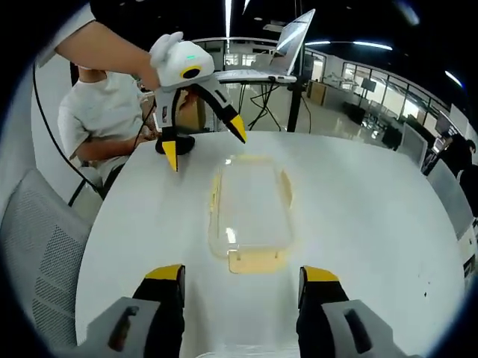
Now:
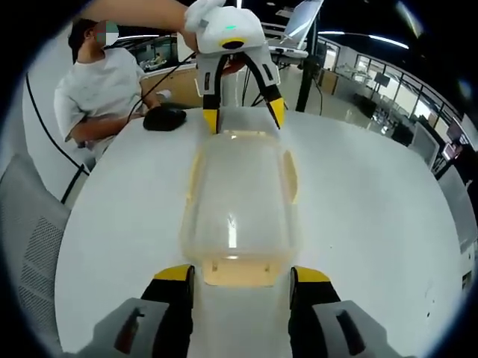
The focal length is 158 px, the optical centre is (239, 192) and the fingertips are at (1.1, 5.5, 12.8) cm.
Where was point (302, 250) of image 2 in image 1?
[301, 242]
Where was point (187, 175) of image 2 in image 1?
[205, 192]
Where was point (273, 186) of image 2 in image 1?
[274, 197]
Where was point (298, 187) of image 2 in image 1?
[292, 196]
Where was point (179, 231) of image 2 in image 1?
[205, 234]
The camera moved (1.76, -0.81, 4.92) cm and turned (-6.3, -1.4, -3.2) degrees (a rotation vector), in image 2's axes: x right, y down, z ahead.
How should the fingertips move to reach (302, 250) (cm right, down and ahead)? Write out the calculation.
Match in image 1: (301, 242)
Lens distortion: small
Without the rotation = (301, 242) rotated by (6.3, 1.4, 3.2) degrees = (301, 227)
Parallax in y = 227 - 250 = -23 px
Pixels from centre = 227 - 192 = 35 px
Depth = (focal length × move down - pixels from centre × move ahead) / parallax = (158 × (-0.81) - 35 × 4.92) / (-23) = (-127.98 - 172.2) / (-23) = -300.18 / (-23) = 13.1 cm
Right of the camera ≈ 5.8 cm
Down from the camera ≈ 5.4 cm
From the fingertips = (right, down, depth) - fingertips = (5.8, 5.4, 13.1) - (1.1, 5.5, 12.8) = (4.7, -0.1, 0.3) cm
Between the fingers? maybe
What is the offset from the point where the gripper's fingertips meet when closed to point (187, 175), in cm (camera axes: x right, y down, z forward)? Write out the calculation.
Match in image 1: (205, 192)
Lens distortion: small
Without the rotation = (205, 192) rotated by (6.3, 1.4, 3.2) degrees = (209, 173)
Parallax in x = 209 - 187 = 22 px
Pixels from centre = 209 - 239 = -30 px
Depth = (focal length × move right - pixels from centre × move ahead) / parallax = (158 × 1.76 - (-30) × 4.92) / 22 = (278.08 - (-147.6)) / 22 = 425.68 / 22 = 19.3 cm
Right of the camera ≈ -6.7 cm
Down from the camera ≈ -2.1 cm
From the fingertips = (right, down, depth) - fingertips = (-6.7, -2.1, 19.3) - (1.1, 5.5, 12.8) = (-7.8, -7.6, 6.5) cm
Between the fingers? no
